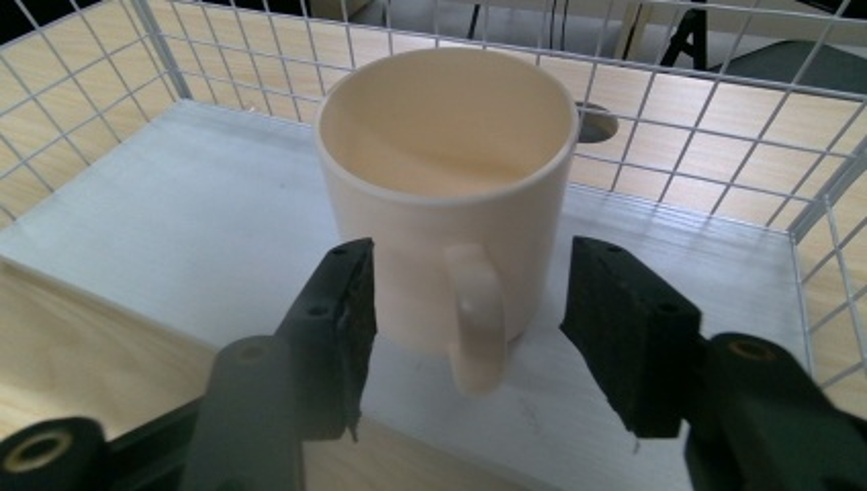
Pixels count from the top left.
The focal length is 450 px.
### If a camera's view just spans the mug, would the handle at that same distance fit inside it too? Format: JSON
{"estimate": "yes"}

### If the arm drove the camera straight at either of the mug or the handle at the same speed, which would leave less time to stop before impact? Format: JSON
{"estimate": "the handle"}

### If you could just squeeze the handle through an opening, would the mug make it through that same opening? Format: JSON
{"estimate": "no"}

